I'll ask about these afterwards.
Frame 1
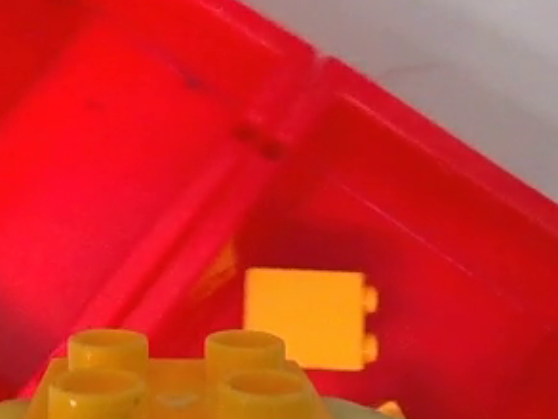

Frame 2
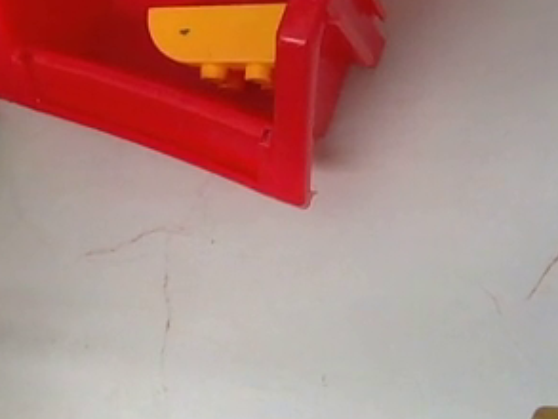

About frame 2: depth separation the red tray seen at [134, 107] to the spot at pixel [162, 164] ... 0.04 meters
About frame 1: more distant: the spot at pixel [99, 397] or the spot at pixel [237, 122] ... The spot at pixel [237, 122]
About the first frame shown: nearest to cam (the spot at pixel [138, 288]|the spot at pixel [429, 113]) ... The spot at pixel [138, 288]
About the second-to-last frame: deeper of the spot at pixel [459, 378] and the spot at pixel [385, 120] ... The spot at pixel [459, 378]
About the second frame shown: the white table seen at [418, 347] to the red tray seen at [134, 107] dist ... 0.12 meters
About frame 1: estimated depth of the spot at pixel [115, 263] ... 0.29 meters
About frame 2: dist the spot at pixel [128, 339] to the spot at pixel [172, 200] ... 0.06 meters
